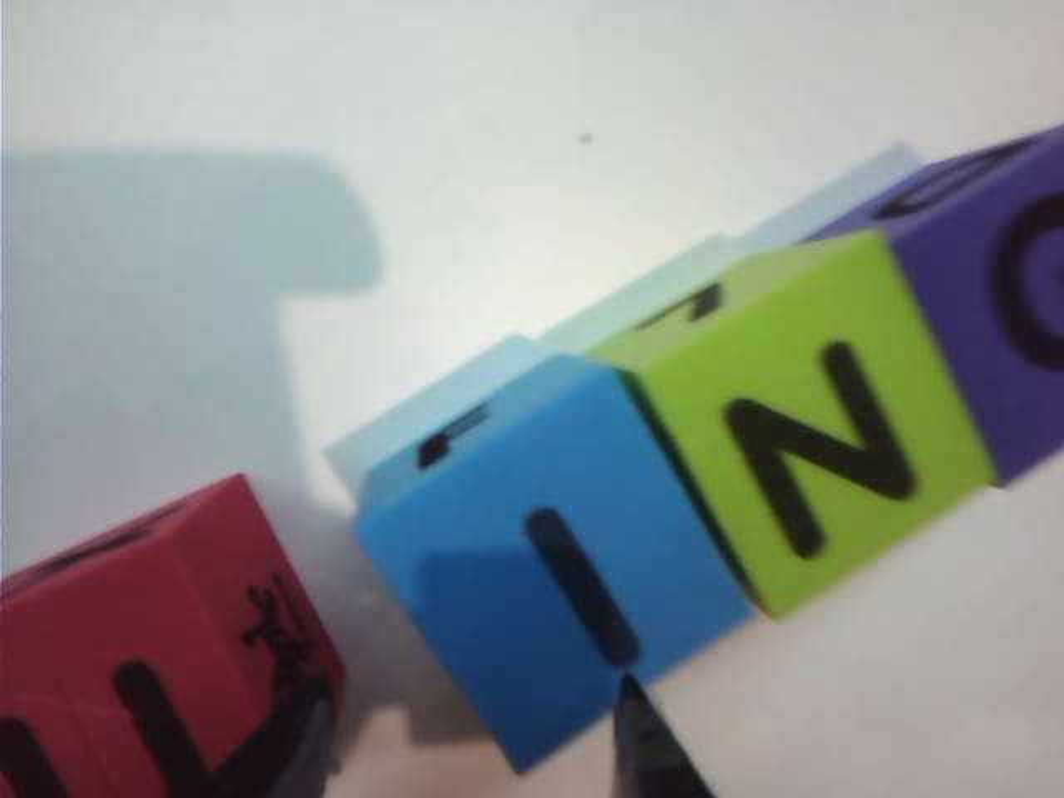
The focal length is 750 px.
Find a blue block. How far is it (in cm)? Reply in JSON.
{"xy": [537, 536], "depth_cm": 12.1}
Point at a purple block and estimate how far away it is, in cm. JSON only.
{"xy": [973, 225], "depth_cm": 13.0}
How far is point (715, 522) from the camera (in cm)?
12.7
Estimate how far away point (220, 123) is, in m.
0.154
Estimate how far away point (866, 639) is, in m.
0.189
